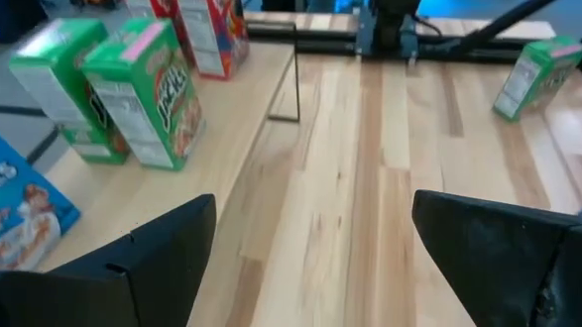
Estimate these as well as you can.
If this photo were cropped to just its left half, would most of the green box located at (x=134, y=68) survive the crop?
Yes.
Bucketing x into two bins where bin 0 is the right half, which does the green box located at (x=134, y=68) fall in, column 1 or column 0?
Column 1.
